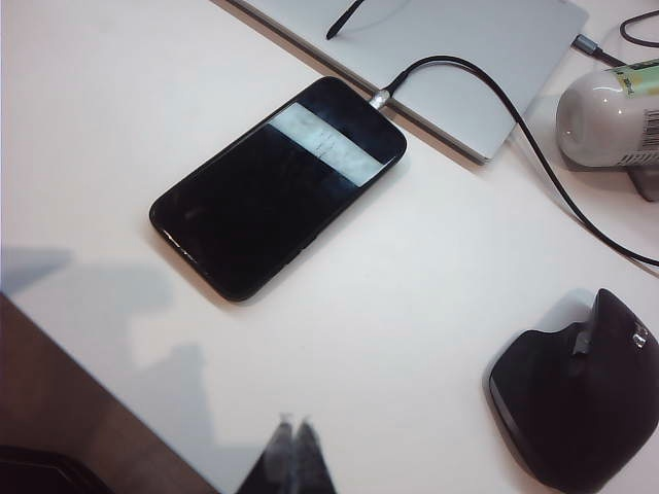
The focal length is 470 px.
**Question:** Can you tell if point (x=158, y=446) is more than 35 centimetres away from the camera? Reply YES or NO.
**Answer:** NO

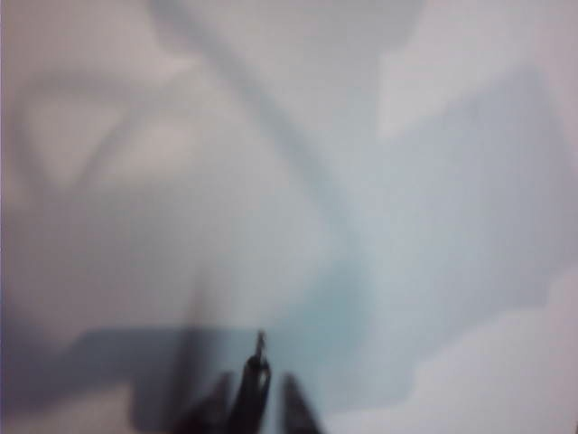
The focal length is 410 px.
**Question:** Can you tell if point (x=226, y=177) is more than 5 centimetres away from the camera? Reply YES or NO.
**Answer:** YES

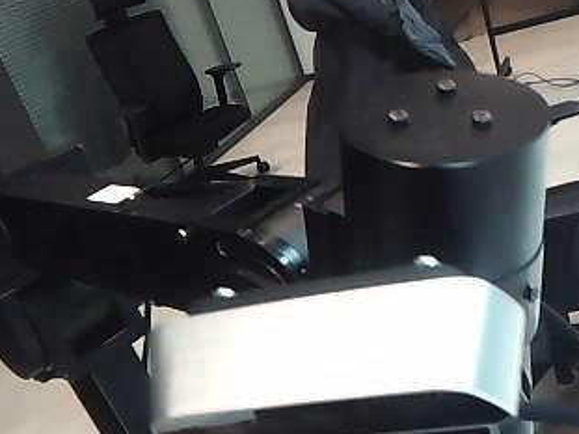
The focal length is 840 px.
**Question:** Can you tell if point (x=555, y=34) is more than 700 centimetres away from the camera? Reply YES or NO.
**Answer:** NO

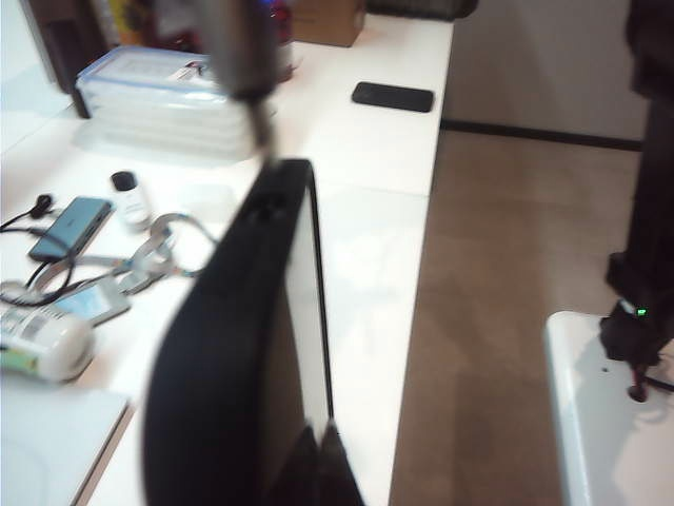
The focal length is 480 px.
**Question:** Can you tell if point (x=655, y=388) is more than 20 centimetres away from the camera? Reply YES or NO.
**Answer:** YES

